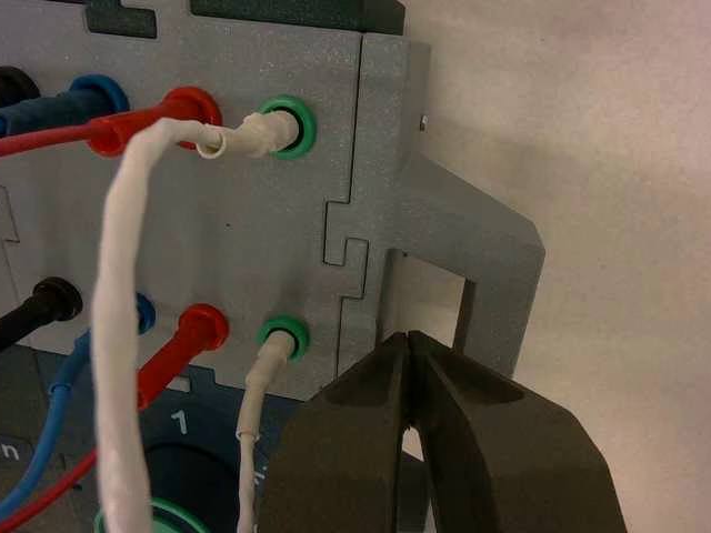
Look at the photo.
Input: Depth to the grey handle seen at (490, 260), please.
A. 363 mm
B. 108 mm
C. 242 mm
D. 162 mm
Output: B
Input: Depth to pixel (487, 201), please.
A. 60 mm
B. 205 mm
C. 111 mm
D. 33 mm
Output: C
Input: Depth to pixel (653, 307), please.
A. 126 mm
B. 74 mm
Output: A
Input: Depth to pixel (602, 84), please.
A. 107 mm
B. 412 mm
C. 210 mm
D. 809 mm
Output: A
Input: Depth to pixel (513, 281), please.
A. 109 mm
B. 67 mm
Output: A
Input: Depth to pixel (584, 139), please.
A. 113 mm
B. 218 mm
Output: A
